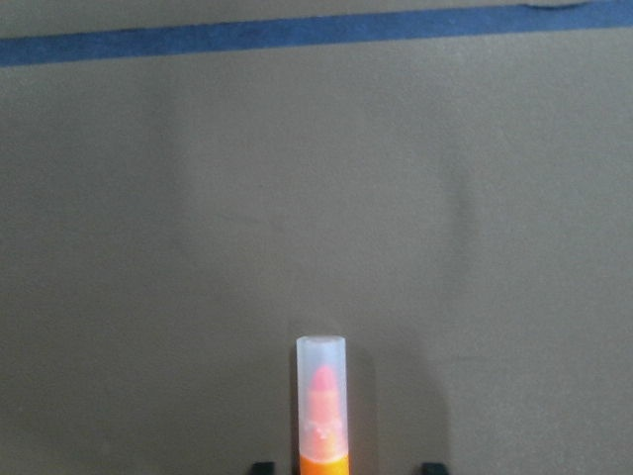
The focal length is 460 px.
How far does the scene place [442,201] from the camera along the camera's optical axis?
0.155m

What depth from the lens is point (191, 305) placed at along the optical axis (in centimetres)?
15.5

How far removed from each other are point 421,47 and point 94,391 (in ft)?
0.529

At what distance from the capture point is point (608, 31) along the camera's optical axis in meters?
0.157

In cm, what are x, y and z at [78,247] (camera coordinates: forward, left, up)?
(15.7, 8.1, -0.3)

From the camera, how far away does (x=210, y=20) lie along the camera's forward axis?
160mm

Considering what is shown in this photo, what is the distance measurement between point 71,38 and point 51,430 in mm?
135

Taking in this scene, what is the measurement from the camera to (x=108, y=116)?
0.159 metres

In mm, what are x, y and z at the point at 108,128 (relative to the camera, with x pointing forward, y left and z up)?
(159, 72, 39)

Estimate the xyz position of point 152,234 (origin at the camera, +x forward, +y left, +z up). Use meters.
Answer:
(0.156, 0.056, 0.002)

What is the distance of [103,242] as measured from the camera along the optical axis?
0.157m

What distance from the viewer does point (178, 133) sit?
0.158 m

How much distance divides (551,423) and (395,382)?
5.3cm

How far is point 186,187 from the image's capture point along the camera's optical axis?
157mm

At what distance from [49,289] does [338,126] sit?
0.370 feet

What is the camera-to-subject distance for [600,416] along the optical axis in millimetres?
150

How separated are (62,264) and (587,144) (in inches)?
7.18

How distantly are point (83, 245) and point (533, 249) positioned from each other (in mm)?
152
